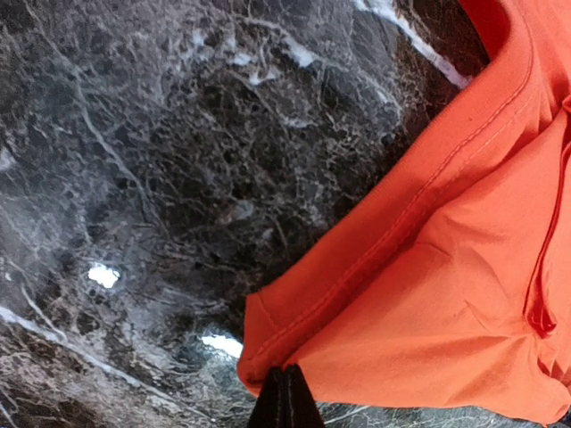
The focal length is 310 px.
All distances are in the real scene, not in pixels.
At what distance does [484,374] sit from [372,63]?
7.45 inches

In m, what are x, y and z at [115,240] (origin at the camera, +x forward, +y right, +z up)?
(0.089, -0.052, -0.008)

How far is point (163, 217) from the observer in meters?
0.091

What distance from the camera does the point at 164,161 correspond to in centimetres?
8.7

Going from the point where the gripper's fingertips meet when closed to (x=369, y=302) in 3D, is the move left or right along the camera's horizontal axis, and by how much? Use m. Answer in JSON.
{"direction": "right", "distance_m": 0.031}

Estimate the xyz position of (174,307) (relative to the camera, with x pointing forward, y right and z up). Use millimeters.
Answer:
(98, -36, -32)

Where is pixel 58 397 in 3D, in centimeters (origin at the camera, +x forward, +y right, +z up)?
(9.5, -9.8, -8.1)

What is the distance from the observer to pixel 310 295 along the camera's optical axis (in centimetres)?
10.3

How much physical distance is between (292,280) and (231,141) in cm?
5.0

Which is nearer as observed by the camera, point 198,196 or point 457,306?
point 198,196

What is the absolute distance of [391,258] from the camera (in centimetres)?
11.0

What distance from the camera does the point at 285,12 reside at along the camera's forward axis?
84 millimetres

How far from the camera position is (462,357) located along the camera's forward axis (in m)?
0.132

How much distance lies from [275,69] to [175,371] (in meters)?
0.115

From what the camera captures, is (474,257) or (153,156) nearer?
(153,156)

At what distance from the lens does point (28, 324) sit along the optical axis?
0.086 metres

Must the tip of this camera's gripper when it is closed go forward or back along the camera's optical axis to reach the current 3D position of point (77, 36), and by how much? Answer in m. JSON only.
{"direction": "back", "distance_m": 0.022}

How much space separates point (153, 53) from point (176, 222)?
53mm

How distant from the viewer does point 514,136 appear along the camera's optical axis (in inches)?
4.32

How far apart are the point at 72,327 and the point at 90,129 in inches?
2.82

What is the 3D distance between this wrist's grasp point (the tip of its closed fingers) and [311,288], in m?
0.032

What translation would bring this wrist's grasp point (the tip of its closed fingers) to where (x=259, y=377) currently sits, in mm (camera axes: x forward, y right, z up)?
(4, -9, -3)

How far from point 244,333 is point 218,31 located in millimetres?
103

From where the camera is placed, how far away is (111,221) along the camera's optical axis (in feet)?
0.286

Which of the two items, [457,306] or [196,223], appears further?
[457,306]
